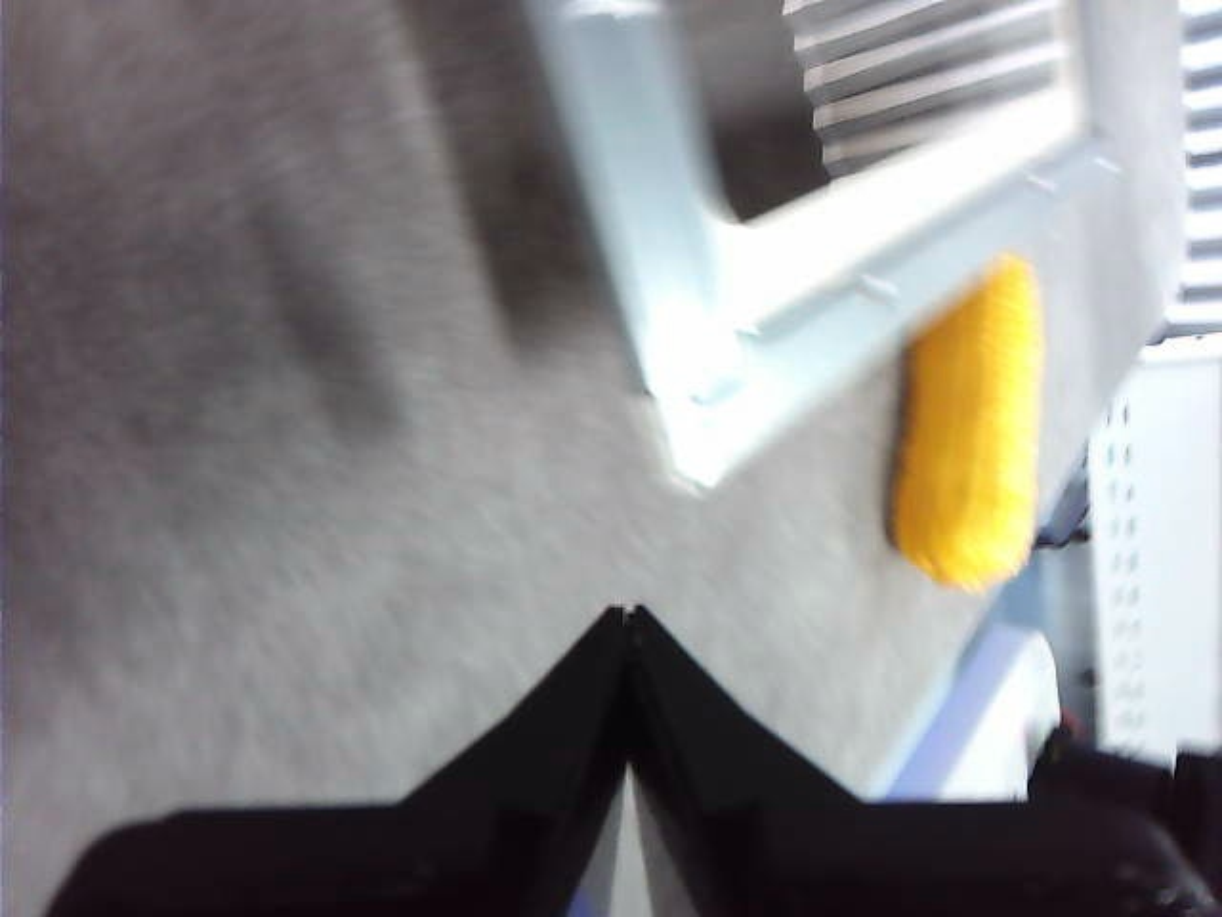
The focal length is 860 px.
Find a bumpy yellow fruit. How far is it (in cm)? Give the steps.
Pixel: (965, 476)
Opposite edges: (905, 419), (1036, 425)
Apparent span = sqrt((1036 - 905)**2 + (425 - 419)**2) = 131 px
Real span ~ 4.7 cm
Distance from the camera = focal length * real span / apparent span = 860 * 4.7 / 131 = 30.9 cm
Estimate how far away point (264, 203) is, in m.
0.150
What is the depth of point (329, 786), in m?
0.166
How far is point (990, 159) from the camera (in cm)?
27.1
